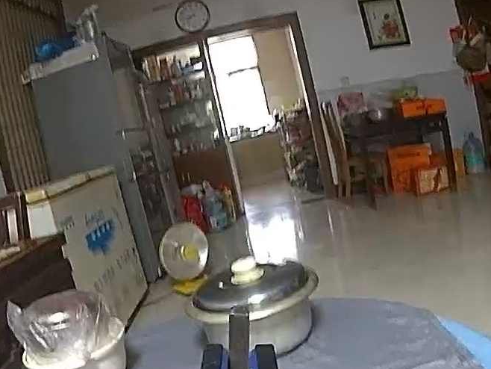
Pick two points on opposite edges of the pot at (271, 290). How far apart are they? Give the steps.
Physical span ≈ 18.8 cm
Edge pixels: (195, 293), (311, 311)
Span in the image = √((311 - 195)² + (311 - 293)²) = 117 px
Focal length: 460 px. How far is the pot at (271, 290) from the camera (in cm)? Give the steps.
Depth = focal length · physical span / span in the image = 460 · 18.8 / 117 = 73.9 cm
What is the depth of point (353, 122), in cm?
426.1
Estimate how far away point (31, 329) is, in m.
0.66
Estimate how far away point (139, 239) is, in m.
3.11
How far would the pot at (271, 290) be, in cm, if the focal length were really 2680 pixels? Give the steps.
Depth = focal length · physical span / span in the image = 2680 · 18.8 / 117 = 430.6 cm
